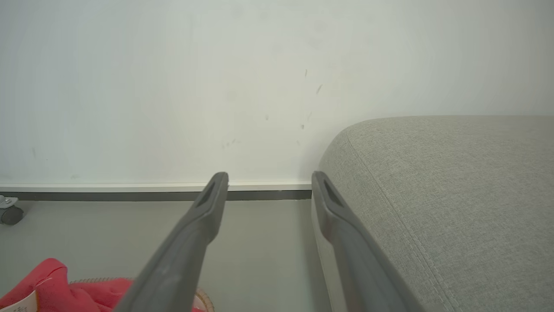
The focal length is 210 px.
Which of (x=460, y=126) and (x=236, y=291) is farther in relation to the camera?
(x=236, y=291)

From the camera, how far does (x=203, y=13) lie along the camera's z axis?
1.244 feet

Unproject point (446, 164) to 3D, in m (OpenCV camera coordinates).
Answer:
(0.191, -0.009, 0.232)

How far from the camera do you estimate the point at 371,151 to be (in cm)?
28.9

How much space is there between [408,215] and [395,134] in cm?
14.0

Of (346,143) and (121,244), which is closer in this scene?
(346,143)

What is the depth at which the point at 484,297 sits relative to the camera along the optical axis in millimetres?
138

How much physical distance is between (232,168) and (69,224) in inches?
19.90

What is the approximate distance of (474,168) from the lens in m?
0.22

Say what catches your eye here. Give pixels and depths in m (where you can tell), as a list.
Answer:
- clothing (56, 290)
- small black caster (11, 213)
- seat (455, 181): 0.211 m
- dark baseboard (108, 195): 0.642 m
- white wall (173, 86): 0.455 m

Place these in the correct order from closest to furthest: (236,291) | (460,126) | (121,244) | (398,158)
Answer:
(398,158) < (460,126) < (236,291) < (121,244)

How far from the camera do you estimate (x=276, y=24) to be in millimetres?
390

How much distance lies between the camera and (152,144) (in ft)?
1.77

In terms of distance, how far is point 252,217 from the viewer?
60.2 centimetres

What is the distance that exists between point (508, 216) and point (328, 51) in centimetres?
38.4

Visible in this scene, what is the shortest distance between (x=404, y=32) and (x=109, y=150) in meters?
0.74

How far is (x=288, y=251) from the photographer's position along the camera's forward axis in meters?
0.52

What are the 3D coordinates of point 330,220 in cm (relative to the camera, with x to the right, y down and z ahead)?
(2.0, 1.8, 8.0)
